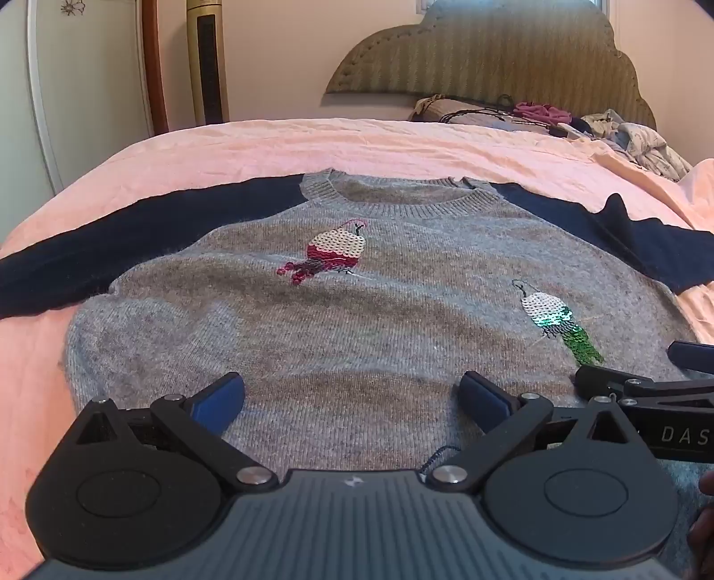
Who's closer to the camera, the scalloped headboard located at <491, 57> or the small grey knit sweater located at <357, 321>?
The small grey knit sweater is nearer the lens.

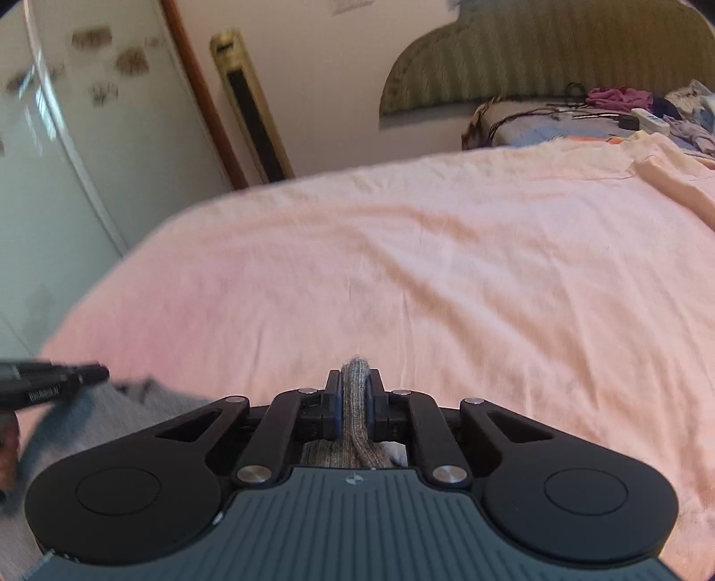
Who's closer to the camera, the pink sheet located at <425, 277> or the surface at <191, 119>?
The pink sheet located at <425, 277> is nearer the lens.

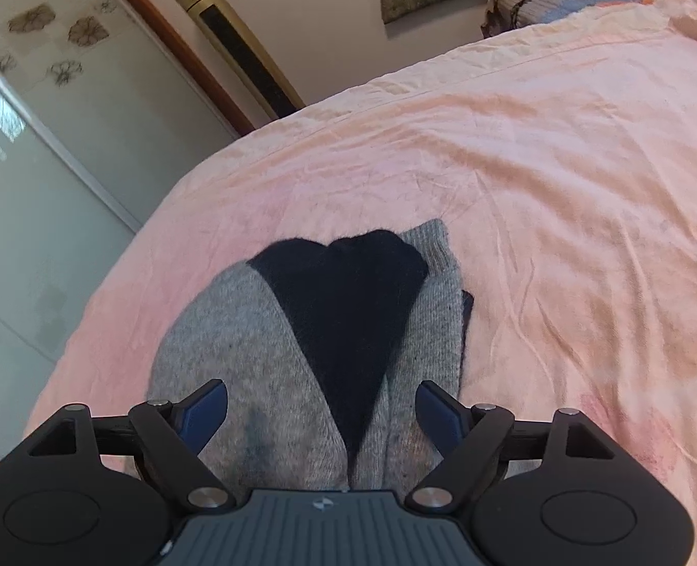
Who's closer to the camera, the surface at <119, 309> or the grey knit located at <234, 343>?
The grey knit located at <234, 343> is nearer the lens.

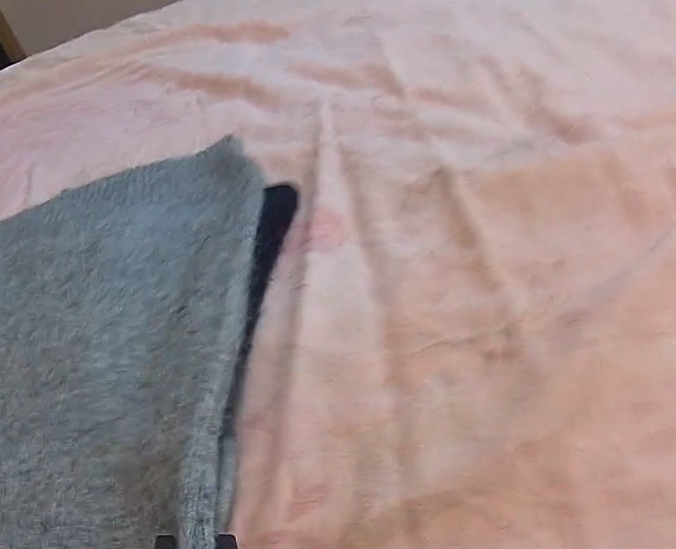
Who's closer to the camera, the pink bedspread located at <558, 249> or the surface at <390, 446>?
The surface at <390, 446> is nearer the lens.

